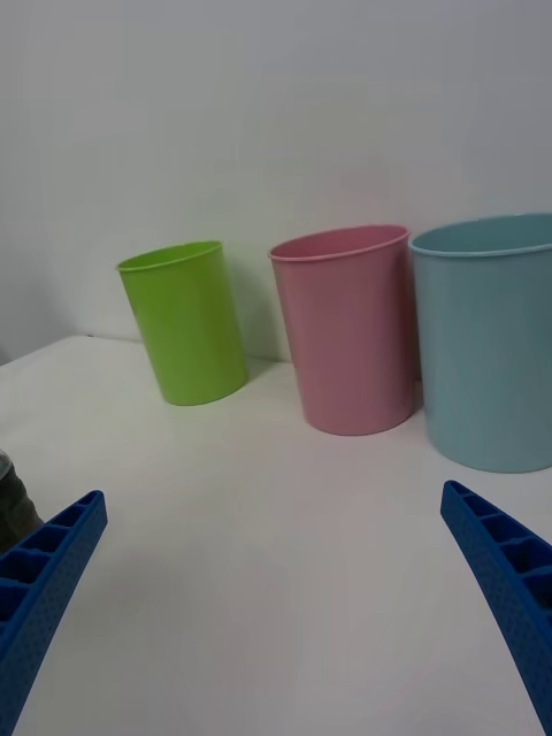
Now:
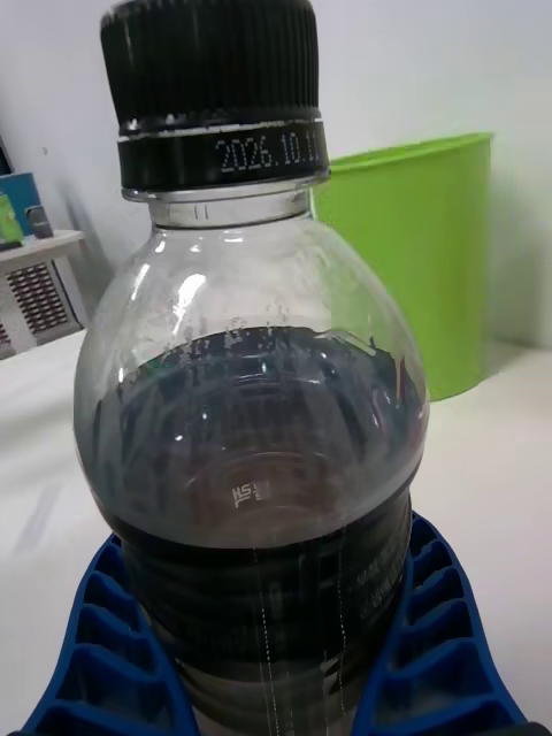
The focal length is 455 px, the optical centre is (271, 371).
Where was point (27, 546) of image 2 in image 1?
out of view
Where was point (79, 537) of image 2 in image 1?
out of view
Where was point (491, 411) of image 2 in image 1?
[247, 398]
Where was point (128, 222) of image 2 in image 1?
out of view
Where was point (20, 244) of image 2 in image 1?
out of view
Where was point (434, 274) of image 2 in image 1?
[200, 322]
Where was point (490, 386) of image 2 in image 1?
[250, 385]
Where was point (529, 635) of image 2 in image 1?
[239, 489]
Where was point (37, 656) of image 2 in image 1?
out of view
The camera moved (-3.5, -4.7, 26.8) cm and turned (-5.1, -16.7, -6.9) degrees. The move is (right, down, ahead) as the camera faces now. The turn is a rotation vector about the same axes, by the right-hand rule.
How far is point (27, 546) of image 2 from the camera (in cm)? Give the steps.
In image 1: out of view, so can't triangulate
Depth by eye ~ 36.6 cm
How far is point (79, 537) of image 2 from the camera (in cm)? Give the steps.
In image 1: out of view, so can't triangulate
Depth by eye ~ 36.4 cm
